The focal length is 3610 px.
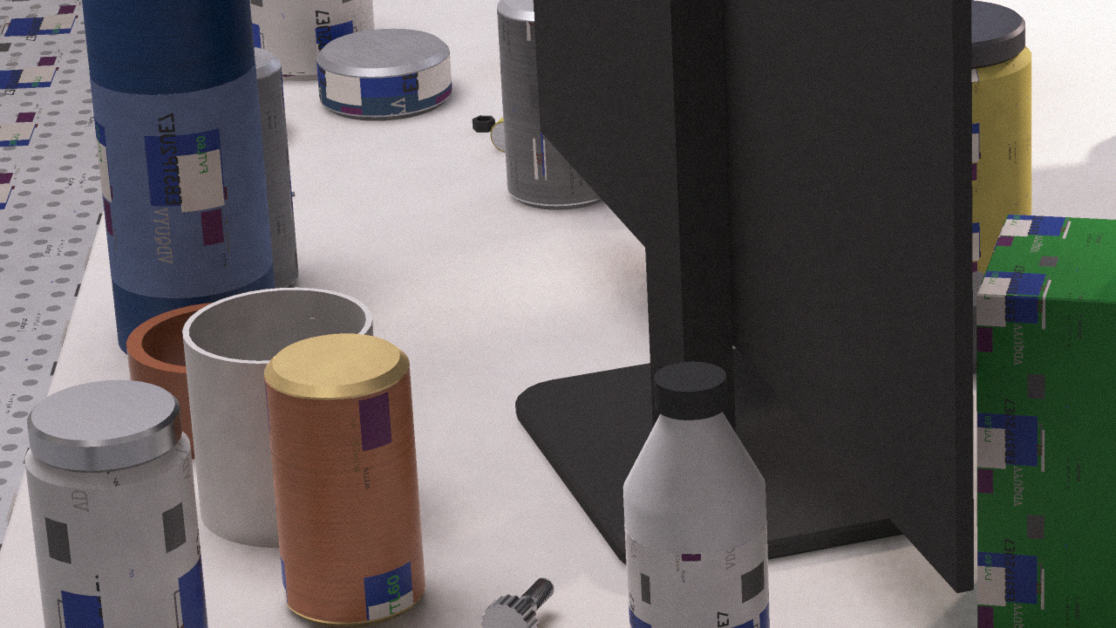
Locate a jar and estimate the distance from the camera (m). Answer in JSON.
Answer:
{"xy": [114, 508], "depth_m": 1.512}

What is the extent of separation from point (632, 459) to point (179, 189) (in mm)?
296

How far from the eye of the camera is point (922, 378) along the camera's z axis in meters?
1.502

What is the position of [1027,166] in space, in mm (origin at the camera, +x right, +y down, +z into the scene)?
(254, -80, 1958)

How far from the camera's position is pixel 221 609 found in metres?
1.681

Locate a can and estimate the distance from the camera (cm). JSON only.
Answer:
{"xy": [384, 74], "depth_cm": 226.3}

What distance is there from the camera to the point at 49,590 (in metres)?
1.542

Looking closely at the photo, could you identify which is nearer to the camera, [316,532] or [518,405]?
[316,532]

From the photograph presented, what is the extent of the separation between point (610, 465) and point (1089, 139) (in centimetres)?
53.4

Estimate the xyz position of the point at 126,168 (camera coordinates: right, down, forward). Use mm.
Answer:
(-227, -76, 1903)

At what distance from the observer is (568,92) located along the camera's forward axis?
1966 millimetres

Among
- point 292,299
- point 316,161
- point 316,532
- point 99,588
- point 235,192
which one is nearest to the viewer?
point 99,588

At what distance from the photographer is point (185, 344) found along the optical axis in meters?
1.730

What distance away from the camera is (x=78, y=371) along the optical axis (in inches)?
76.47

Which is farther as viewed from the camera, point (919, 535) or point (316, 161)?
point (316, 161)

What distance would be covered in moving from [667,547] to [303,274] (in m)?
0.601

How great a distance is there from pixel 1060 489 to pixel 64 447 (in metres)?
0.430

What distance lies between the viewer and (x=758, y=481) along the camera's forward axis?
150.6 centimetres

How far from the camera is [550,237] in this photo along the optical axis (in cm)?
208.5
